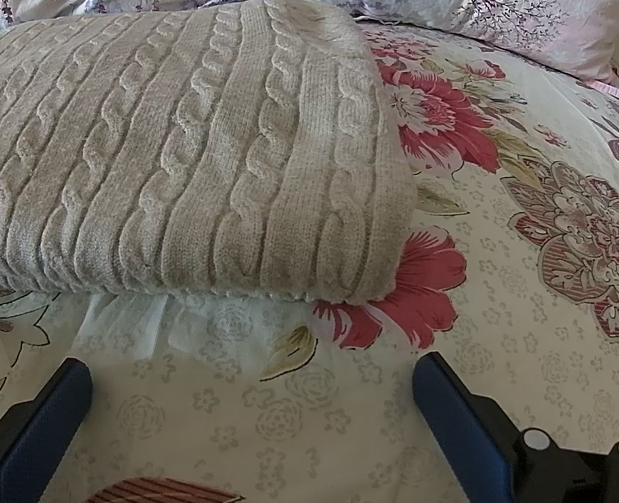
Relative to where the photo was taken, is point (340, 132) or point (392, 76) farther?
point (392, 76)

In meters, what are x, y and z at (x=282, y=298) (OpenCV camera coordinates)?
(-0.008, 0.014, 0.118)

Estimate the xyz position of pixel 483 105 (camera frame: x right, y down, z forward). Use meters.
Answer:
(0.117, -0.093, 0.222)

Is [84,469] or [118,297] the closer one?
[84,469]

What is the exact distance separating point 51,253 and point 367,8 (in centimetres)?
33.0

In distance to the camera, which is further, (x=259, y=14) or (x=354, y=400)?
(x=259, y=14)

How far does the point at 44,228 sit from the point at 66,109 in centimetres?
4.9

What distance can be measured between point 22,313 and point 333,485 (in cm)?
11.2

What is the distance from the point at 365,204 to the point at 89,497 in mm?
106

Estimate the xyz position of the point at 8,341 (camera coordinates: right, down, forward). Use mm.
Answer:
(-96, 30, 94)

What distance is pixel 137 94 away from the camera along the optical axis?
114 mm

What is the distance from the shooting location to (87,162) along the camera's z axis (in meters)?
0.098

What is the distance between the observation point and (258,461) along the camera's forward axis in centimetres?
8.7

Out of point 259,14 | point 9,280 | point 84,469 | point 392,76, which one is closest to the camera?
point 84,469

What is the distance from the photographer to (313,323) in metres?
0.113

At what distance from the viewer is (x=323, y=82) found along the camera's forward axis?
0.127 m

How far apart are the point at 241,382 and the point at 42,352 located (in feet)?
0.206

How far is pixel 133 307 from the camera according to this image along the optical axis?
0.109 metres

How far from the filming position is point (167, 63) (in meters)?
0.127

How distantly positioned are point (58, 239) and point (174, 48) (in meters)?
0.093

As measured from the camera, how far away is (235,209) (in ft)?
0.318

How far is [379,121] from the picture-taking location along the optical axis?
4.57 inches

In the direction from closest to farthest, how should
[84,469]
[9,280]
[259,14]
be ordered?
[84,469]
[9,280]
[259,14]
